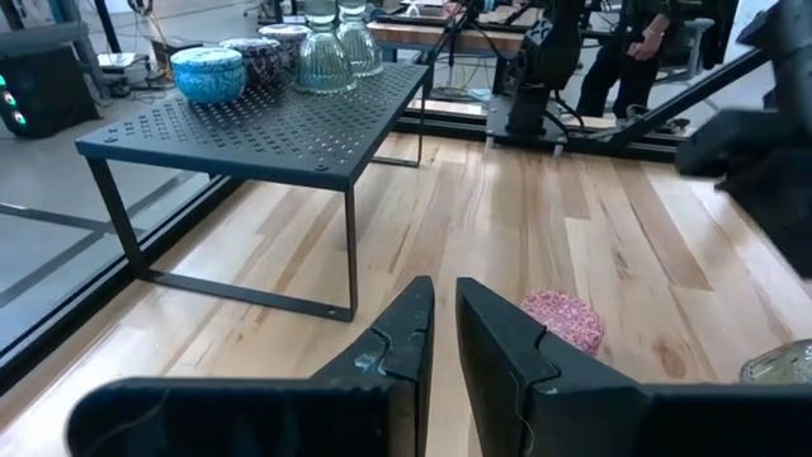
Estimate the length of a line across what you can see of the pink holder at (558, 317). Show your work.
Actual span: about 6.0 cm
Opposite edges: (530, 293), (601, 339)
Span in the image = sqrt((601 - 530)^2 + (339 - 293)^2) = 85 px
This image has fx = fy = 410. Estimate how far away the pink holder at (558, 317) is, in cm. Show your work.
Distance from the camera = focal length * actual span / span in the image = 410 * 6.0 / 85 = 28.9 cm
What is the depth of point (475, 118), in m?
0.702
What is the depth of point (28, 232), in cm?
187.3
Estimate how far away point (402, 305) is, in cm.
8.7
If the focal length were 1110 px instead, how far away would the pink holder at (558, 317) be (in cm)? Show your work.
Distance from the camera = focal length * actual span / span in the image = 1110 * 6.0 / 85 = 78.4 cm
